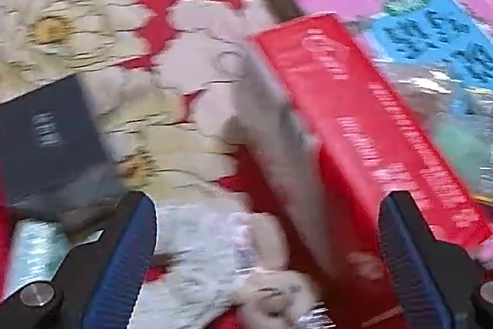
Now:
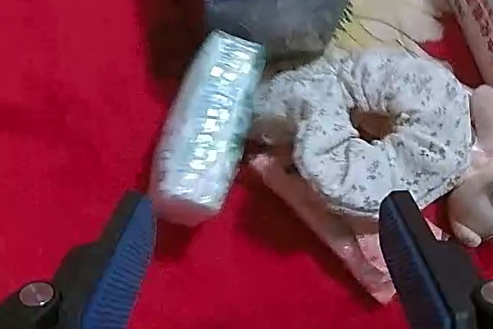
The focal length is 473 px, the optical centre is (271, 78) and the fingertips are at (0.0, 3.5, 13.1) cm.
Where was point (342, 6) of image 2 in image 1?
[141, 169]
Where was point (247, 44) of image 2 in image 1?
[46, 226]
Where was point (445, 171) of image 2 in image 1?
[207, 299]
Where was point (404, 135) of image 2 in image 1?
[173, 274]
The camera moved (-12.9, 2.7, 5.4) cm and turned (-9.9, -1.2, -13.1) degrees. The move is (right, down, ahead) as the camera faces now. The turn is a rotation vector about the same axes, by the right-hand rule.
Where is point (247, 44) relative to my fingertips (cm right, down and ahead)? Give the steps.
In image 1: (46, 226)
Lens distortion: too large to triangulate
Depth ≈ 20.1 cm
Right of the camera = (x − centre x) × depth ÷ focal length = (247 − 271) × 20.1 ÷ 473 = -1.0 cm
Down from the camera = (y − centre y) × depth ÷ focal length = (44 − 78) × 20.1 ÷ 473 = -1.4 cm
From the fingertips = (right, down, depth) − fingertips = (-1.0, -1.4, 20.1) − (0.0, 3.5, 13.1) = (-1.0, -4.9, 7.0) cm
Between the fingers? no
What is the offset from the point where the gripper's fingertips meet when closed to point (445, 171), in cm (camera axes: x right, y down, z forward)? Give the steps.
In image 1: (207, 299)
Lens distortion: too large to triangulate
Depth ≈ 20.1 cm
Right of the camera ≈ 7.9 cm
Down from the camera ≈ 4.2 cm
From the fingertips = (right, down, depth) − fingertips = (7.9, 4.2, 20.1) − (0.0, 3.5, 13.1) = (7.9, 0.7, 7.0) cm
Between the fingers? no
